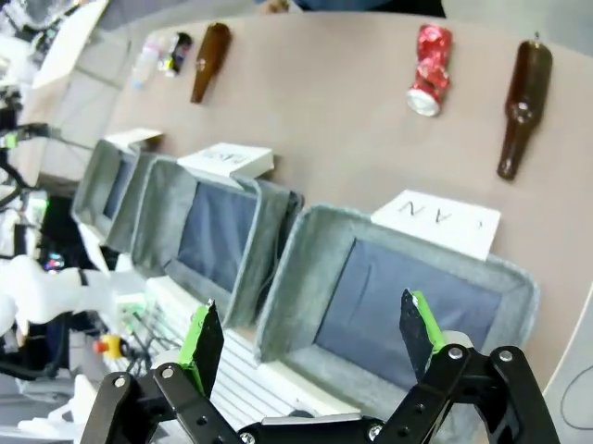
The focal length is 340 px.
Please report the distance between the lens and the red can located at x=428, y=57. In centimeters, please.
39.8
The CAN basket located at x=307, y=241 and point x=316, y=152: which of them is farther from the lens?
point x=316, y=152
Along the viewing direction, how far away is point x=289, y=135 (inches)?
21.6
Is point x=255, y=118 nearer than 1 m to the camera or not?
yes
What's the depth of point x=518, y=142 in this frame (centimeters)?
33.5
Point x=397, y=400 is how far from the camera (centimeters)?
38.2
